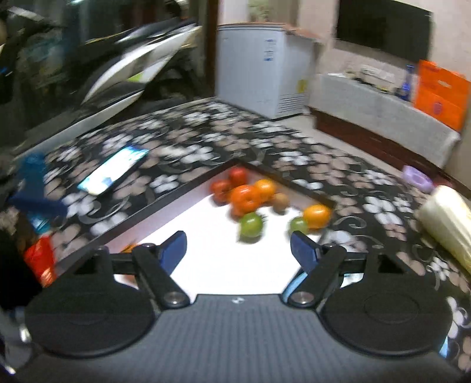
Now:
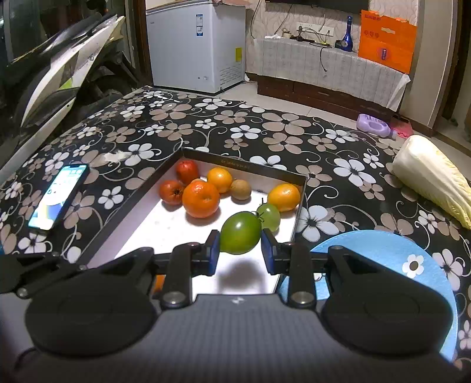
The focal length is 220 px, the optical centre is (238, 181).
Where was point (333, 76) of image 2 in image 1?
[387, 123]
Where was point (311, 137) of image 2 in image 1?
[351, 173]
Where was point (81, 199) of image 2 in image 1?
[137, 177]
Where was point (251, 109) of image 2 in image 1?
[304, 139]
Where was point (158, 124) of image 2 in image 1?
[218, 133]
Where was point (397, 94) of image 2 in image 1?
[445, 151]
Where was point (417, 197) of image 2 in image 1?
[435, 245]
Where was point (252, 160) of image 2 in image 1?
[295, 181]
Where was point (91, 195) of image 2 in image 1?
[148, 176]
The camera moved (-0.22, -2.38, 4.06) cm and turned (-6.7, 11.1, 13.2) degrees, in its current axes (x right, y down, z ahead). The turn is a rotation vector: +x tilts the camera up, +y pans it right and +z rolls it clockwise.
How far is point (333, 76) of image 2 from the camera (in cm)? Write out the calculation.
Match in image 1: (387, 123)
Lens distortion: too large to triangulate
Depth ≈ 137.5 cm
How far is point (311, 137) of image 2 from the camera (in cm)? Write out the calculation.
Match in image 1: (351, 173)
Lens distortion: too large to triangulate
Depth ≈ 39.9 cm
